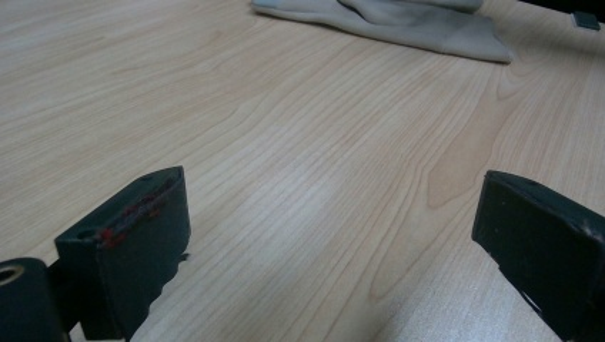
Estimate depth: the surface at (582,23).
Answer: About 0.327 m.
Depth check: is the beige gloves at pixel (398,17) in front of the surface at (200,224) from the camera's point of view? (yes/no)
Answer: No.
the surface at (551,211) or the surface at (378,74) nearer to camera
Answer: The surface at (551,211).
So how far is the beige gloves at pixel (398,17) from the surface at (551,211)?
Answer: About 0.275 m.
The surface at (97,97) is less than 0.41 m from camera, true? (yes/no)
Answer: Yes.
